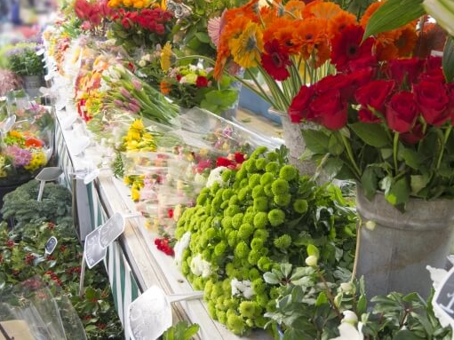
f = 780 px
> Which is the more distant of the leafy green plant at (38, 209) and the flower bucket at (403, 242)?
The leafy green plant.
